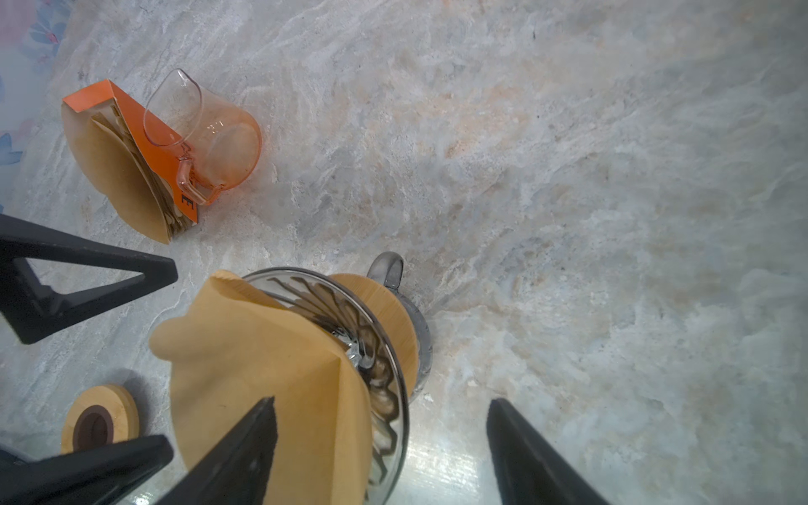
Operator: lateral offset of the orange filter pack at column 131, row 175 from the gripper fingers? Report lengths in inches.
Robot: left 10.7 inches
Operator: How far does the hand have to reach forward to get level with the orange filter pack at column 131, row 175? Report lengths in inches.
Robot: 10.1 inches
Operator: wrist view, fingers at the orange filter pack at column 131, row 175, up or down?
Robot: up
